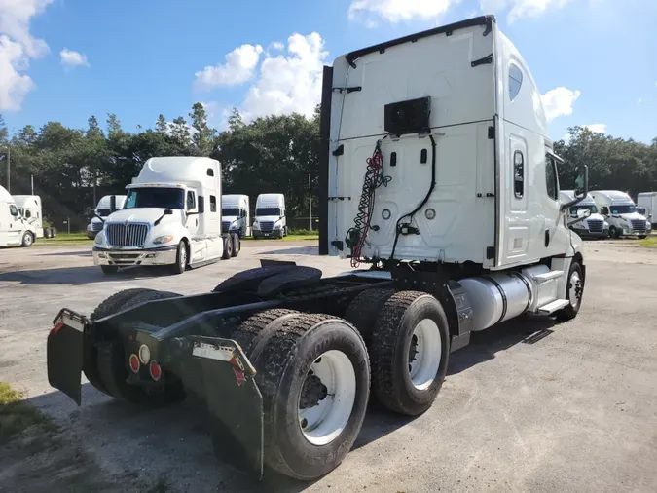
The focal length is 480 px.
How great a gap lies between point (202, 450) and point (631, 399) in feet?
12.6

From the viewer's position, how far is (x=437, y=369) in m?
4.38

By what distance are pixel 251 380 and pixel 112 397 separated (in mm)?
2094

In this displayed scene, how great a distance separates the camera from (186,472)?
122 inches

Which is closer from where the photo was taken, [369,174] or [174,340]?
[174,340]

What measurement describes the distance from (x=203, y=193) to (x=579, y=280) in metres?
12.1

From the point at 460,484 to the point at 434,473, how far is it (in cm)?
20

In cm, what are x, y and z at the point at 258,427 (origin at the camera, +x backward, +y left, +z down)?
(-261, 38, 98)

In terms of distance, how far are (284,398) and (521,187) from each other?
4.42 meters

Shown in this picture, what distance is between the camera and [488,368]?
17.7ft

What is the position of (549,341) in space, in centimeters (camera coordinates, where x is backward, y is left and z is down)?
(-656, -303, 130)

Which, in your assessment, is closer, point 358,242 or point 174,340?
point 174,340

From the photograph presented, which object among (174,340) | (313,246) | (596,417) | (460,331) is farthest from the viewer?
(313,246)

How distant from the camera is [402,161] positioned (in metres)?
5.92

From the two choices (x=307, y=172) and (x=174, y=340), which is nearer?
(x=174, y=340)

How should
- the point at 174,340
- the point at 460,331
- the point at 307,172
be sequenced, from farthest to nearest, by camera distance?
1. the point at 307,172
2. the point at 460,331
3. the point at 174,340

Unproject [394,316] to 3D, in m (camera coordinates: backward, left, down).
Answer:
(-3.96, -0.55, 0.58)

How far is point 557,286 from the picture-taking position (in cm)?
748

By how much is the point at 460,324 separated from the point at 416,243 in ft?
4.08

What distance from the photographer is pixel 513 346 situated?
20.8 feet

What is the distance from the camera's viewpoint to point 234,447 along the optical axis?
272 cm

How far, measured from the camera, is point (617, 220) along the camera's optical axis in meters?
31.8

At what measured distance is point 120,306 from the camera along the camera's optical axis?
4160mm
